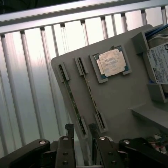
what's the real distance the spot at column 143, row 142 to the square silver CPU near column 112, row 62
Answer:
Approximately 146 mm
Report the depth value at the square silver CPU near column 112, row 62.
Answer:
Approximately 256 mm
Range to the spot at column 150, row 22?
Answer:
Approximately 280 mm
